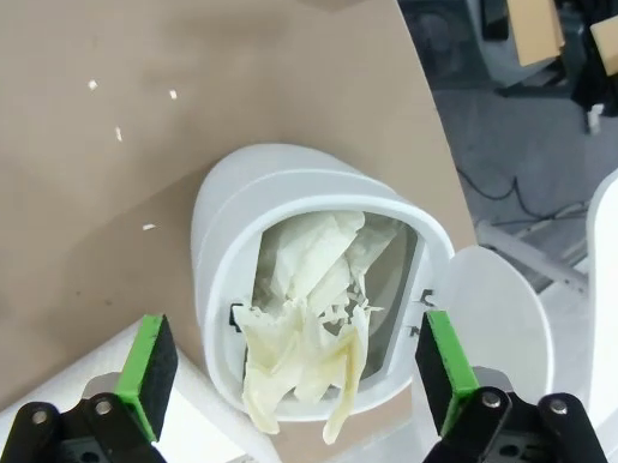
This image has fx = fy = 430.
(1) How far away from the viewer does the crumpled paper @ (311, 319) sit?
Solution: ~19.1 cm
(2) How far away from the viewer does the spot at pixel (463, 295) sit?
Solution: ~19.7 cm
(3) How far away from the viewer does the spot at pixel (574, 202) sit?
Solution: ~170.7 cm
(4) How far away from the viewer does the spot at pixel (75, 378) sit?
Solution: ~30.3 cm
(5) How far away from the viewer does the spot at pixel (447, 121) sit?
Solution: ~134.8 cm
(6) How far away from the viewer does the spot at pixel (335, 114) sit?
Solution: ~31.4 cm
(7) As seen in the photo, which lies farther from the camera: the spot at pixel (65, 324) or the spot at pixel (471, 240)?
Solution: the spot at pixel (471, 240)
